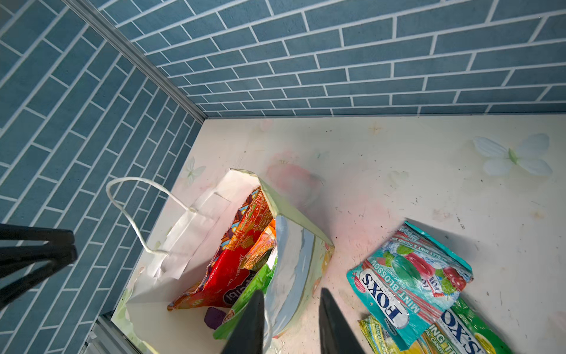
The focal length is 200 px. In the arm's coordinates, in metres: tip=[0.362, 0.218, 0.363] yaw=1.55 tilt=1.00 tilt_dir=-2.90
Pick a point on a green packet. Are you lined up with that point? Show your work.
Green packet: pixel (458, 334)
Where the gripper would land if lowered straight down: (356, 297)
Gap right in the picture: about 0.142 m
Gap up in the picture: about -0.044 m
Picture right, in the arm's axes = (cos(yaw), sin(yaw)) = (cos(1.55), sin(1.55)) = (0.021, 1.000)
Picture up, in the arm's axes = (-sin(yaw), cos(yaw)) = (-1.000, 0.021)
Move = gap right * picture right + gap up * picture up = 0.142 * (0.021, 1.000) + (-0.044) * (-1.000, 0.021) = (0.047, 0.141) m
Goal = tip + move = (0.362, 0.218) + (0.047, 0.141) = (0.409, 0.359) m
Length of the move = sqrt(0.047^2 + 0.141^2) = 0.149 m
Lined up (within 0.02 m)? 0.149 >= 0.02, so no
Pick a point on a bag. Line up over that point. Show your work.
Bag: pixel (168, 332)
Where the gripper would land if lowered straight down: (356, 297)
Gap right in the picture: about -0.197 m
Gap up in the picture: about -0.036 m
Picture right, in the arm's axes = (cos(yaw), sin(yaw)) = (cos(1.55), sin(1.55)) = (0.021, 1.000)
Picture up, in the arm's axes = (-sin(yaw), cos(yaw)) = (-1.000, 0.021)
Move = gap right * picture right + gap up * picture up = -0.197 * (0.021, 1.000) + (-0.036) * (-1.000, 0.021) = (0.032, -0.198) m
Goal = tip + move = (0.362, 0.218) + (0.032, -0.198) = (0.394, 0.020) m
Length of the move = sqrt(0.032^2 + (-0.198)^2) = 0.201 m
Lined up before the move (within 0.02 m)? 0.201 >= 0.02, so no
